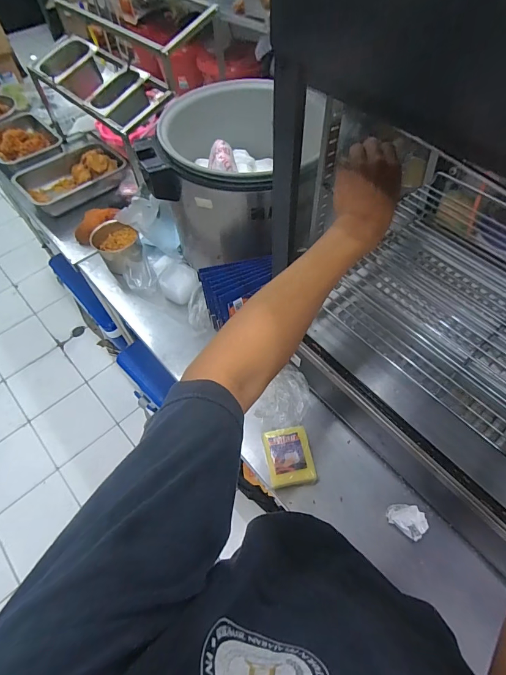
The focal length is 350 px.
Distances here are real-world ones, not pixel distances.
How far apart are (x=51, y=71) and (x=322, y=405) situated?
131.9 cm

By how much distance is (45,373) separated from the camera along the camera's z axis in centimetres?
176.5

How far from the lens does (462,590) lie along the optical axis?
51.9cm

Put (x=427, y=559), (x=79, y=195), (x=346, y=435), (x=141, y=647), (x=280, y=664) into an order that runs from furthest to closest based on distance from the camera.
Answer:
1. (x=79, y=195)
2. (x=346, y=435)
3. (x=427, y=559)
4. (x=280, y=664)
5. (x=141, y=647)

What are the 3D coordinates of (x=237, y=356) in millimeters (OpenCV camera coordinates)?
(-13, 17, 298)

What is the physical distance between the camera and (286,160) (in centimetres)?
41.0

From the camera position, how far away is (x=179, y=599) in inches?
6.53

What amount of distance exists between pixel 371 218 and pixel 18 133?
1.460 m

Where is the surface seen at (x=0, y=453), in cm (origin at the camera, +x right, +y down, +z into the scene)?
(-111.6, 51.9, 154.7)

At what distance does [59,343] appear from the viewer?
185.7cm

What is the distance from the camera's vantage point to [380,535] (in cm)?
58.7

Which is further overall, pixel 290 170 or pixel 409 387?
pixel 409 387

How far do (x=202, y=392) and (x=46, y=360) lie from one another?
1.858 meters

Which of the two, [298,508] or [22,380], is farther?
[22,380]

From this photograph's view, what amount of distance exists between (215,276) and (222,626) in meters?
0.599

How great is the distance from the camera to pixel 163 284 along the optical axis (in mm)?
871

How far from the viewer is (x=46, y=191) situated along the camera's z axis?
1162 mm

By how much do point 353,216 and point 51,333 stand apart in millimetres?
1897

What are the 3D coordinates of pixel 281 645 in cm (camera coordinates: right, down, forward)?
(1.8, 19.6, 21.2)

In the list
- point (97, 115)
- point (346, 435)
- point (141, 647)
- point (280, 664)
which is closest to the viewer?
point (141, 647)

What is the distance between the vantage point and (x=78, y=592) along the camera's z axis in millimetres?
143

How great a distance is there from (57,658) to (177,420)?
134mm

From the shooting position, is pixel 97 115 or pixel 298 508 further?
pixel 97 115
